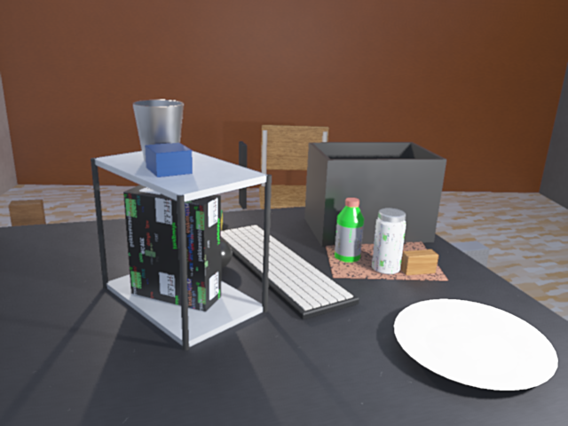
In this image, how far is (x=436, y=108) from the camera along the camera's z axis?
4.57 m

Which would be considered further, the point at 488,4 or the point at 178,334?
the point at 488,4

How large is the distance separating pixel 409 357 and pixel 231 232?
58.2cm

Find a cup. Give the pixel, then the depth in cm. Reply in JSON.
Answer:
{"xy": [158, 122], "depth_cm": 86.6}

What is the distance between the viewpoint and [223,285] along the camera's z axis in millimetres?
1016

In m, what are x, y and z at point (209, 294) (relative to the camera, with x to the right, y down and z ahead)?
(-0.138, 0.149, 0.917)

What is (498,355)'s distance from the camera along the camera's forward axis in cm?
83.7

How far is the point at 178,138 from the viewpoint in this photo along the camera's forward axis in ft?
2.98

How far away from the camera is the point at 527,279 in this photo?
314.5 centimetres

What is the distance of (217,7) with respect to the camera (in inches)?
163.88

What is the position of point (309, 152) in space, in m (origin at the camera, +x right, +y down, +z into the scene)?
(0.068, -0.164, 1.349)

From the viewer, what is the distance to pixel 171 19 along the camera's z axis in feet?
13.69

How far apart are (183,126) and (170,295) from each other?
3732 millimetres

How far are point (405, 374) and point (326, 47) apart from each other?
12.876ft

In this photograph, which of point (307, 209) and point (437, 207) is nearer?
point (437, 207)

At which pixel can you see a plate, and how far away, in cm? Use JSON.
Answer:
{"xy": [476, 344], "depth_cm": 86.3}

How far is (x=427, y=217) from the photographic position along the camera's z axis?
1269 mm

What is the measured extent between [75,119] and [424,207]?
391.3 centimetres

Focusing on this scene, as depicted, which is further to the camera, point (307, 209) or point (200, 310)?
point (307, 209)
